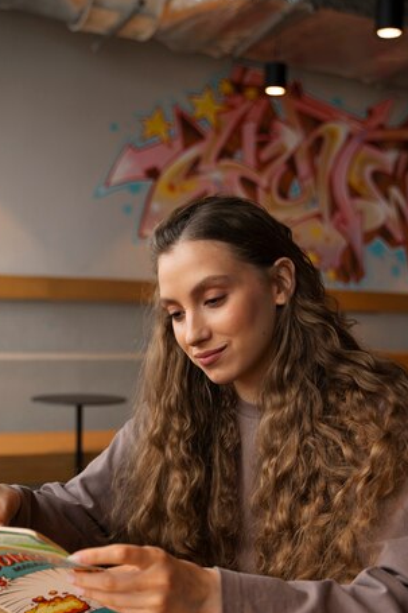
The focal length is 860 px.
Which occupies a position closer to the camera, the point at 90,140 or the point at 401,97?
the point at 90,140

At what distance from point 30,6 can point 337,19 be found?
161cm

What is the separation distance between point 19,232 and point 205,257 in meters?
3.96

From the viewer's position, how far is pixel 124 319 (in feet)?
17.5

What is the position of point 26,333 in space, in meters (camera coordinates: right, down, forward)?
(-1.04, 0.16, 5.05)

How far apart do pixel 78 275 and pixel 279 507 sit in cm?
415

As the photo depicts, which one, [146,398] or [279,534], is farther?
[146,398]

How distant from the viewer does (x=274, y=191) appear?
5.93m

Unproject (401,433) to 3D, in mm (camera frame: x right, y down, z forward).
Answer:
(287, 183, 1247)

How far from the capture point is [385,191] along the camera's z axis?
631 cm

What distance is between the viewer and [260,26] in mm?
4743

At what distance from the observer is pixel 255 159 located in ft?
19.2

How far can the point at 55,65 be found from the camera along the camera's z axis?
5237 mm

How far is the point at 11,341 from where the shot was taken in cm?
502

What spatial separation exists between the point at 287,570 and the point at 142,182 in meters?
4.43

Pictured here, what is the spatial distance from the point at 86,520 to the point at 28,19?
13.8ft

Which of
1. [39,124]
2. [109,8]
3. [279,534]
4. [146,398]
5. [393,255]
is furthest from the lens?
[393,255]

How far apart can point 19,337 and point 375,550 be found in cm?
411

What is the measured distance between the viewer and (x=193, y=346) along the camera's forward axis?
137 centimetres

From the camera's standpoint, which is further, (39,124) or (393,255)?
(393,255)

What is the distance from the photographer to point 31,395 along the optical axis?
201 inches

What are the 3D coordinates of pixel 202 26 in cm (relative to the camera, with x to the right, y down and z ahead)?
(-1, -148, 466)

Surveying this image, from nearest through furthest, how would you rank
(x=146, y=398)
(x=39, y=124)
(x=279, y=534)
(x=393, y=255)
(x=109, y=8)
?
(x=279, y=534) → (x=146, y=398) → (x=109, y=8) → (x=39, y=124) → (x=393, y=255)
